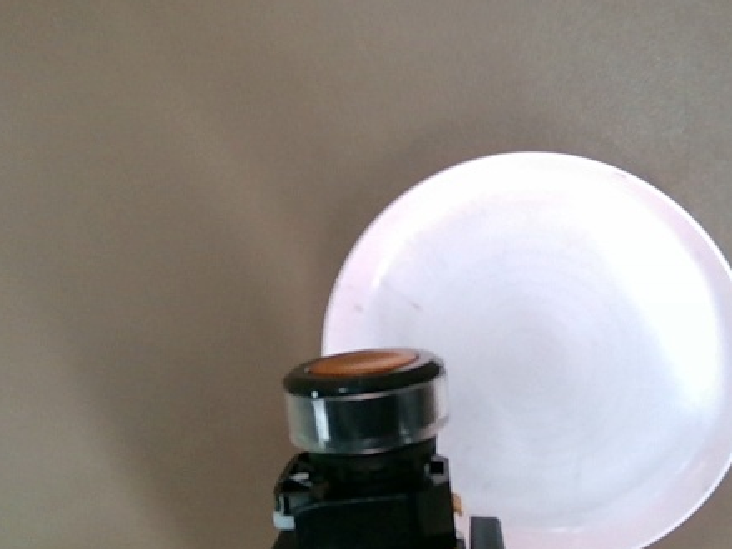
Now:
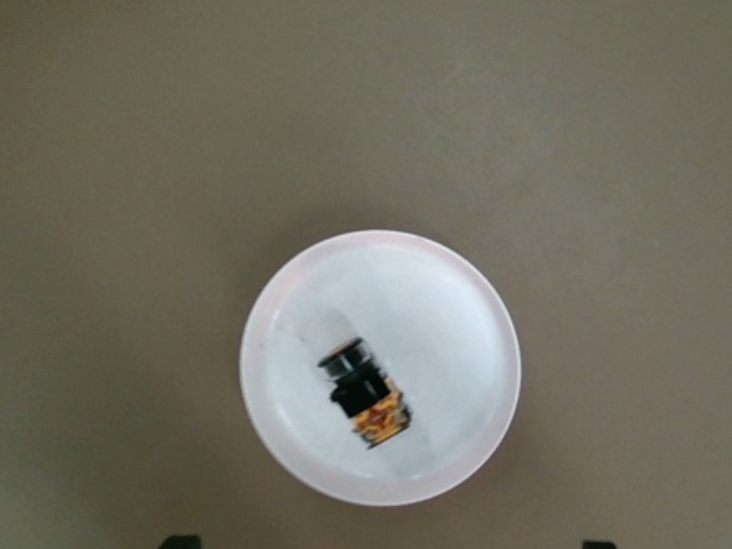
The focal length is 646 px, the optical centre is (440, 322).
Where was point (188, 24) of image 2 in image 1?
out of view
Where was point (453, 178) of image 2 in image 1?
[685, 85]
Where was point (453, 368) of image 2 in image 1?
[637, 382]
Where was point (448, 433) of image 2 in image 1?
[613, 477]
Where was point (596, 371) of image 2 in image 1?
out of view
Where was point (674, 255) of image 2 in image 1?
out of view
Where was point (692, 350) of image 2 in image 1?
out of view
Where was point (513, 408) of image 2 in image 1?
[724, 459]
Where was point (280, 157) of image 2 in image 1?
[419, 31]
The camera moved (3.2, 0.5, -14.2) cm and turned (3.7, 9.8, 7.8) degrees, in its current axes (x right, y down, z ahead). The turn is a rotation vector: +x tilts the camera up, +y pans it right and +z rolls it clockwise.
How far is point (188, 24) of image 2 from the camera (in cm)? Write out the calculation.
In image 1: out of view, so can't triangulate
Depth ≈ 41.5 cm
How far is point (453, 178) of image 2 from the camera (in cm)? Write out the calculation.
In image 1: (685, 85)
Lens distortion: small
Without the rotation = (685, 85) rotated by (-3.7, -9.8, -7.8) degrees = (533, 119)
Parallax in x = 533 - 453 = 80 px
Pixels from centre = 533 - 440 = 93 px
Depth = (focal length * move right - pixels from centre * move ahead) / parallax = (646 * 3.2 - 93 * (-14.2)) / 80 = (2067.2 - (-1320.6)) / 80 = 3387.8 / 80 = 42.3 cm
